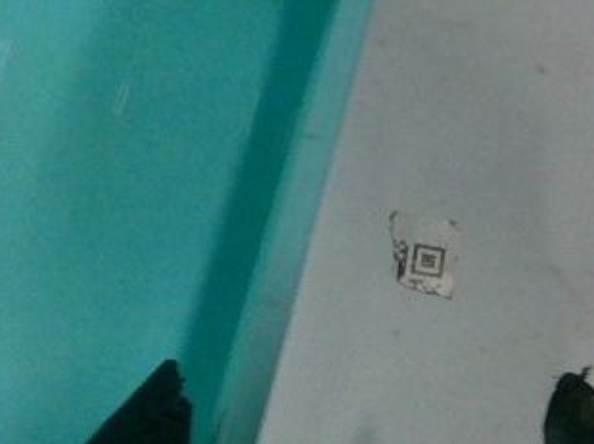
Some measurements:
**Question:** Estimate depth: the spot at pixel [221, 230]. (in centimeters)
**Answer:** roughly 18.2 centimeters

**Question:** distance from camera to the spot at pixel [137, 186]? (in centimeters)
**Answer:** roughly 18.6 centimeters

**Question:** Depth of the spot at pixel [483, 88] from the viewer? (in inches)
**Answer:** roughly 7.9 inches

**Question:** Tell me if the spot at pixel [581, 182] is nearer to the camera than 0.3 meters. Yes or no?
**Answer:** yes

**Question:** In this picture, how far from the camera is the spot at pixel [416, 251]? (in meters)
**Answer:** roughly 0.186 meters

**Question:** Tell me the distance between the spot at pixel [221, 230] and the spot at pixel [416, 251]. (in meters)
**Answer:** roughly 0.047 meters

